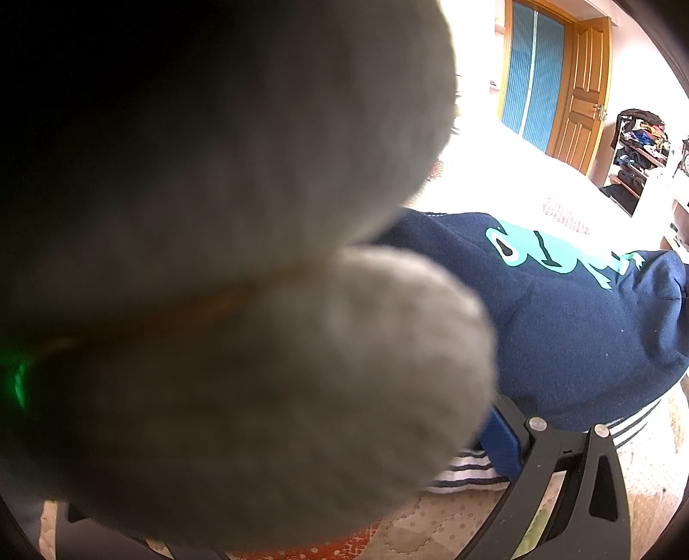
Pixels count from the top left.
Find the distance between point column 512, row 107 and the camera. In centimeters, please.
207.8 cm

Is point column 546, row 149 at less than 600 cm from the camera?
Yes

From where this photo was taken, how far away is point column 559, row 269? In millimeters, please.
141 mm

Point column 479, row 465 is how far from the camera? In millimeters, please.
74 mm

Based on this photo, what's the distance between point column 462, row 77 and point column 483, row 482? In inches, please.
90.6 in

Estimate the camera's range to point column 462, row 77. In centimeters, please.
137.2 cm

